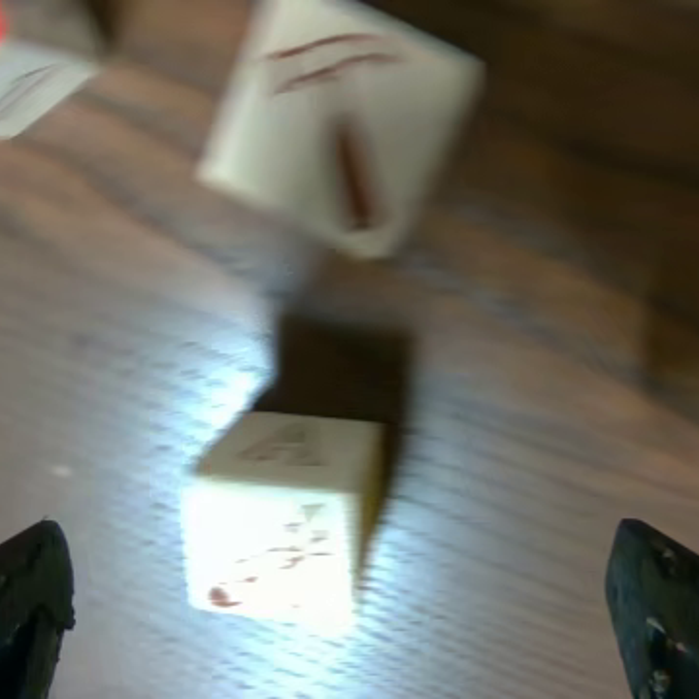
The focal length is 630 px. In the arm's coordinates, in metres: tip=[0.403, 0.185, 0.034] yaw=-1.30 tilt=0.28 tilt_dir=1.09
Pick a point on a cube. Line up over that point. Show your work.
Cube: pixel (282, 494)
Where the gripper would land: (346, 528)
Error right in the picture ≈ -0.012 m
Error up in the picture ≈ 0.005 m
Picture right, in the arm's axes = (cos(yaw), sin(yaw)) = (cos(-1.30), sin(-1.30)) = (0.267, -0.964)
Picture up, in the arm's axes = (-sin(yaw), cos(yaw)) = (0.964, 0.267)
Move = error right · picture right + error up · picture up = -0.012 · (0.267, -0.964) + 0.005 · (0.964, 0.267) = (0.002, 0.013) m
New position = tip + move = (0.403, 0.185) + (0.002, 0.013) = (0.405, 0.198) m
Length of the move = √(0.002² + 0.013²) = 0.013 m
Lined up before moving (within 0.02 m)? 0.013 < 0.02, so yes
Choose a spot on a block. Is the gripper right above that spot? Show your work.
Block: pixel (350, 88)
Where the gripper would land: (346, 528)
Error right in the picture ≈ 0.000 m
Error up in the picture ≈ 0.071 m
Picture right, in the arm's axes = (cos(yaw), sin(yaw)) = (cos(-1.30), sin(-1.30)) = (0.267, -0.964)
Picture up, in the arm's axes = (-sin(yaw), cos(yaw)) = (0.964, 0.267)
Move = error right · picture right + error up · picture up = 0.000 · (0.267, -0.964) + 0.071 · (0.964, 0.267) = (0.068, 0.019) m
New position = tip + move = (0.403, 0.185) + (0.068, 0.019) = (0.471, 0.204) m
Length of the move = √(0.068² + 0.019²) = 0.071 m
Lined up (within 0.02 m)? 0.071 ≥ 0.02, so no
